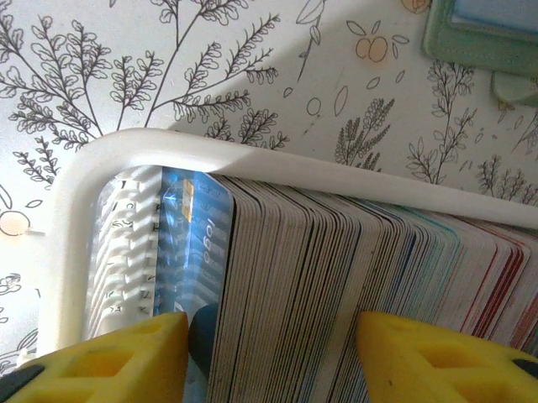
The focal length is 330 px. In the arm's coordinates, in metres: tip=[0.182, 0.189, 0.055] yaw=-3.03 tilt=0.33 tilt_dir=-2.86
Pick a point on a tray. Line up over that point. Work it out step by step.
Tray: pixel (253, 160)
Going straight down, the gripper lands at: (275, 326)
Gap right in the picture ≈ -0.003 m
Gap up in the picture ≈ 0.047 m
Picture right, in the arm's axes = (cos(yaw), sin(yaw)) = (cos(-3.03), sin(-3.03)) = (-0.994, -0.111)
Picture up, in the arm's axes = (-sin(yaw), cos(yaw)) = (0.111, -0.994)
Move = gap right × picture right + gap up × picture up = -0.003 × (-0.994, -0.111) + 0.047 × (0.111, -0.994) = (0.008, -0.046) m
New position = tip + move = (0.182, 0.189) + (0.008, -0.046) = (0.190, 0.143) m
Distance to move = √(0.008² + (-0.046)²) = 0.047 m
Lined up to begin with (within 0.02 m)? 0.047 ≥ 0.02, so no
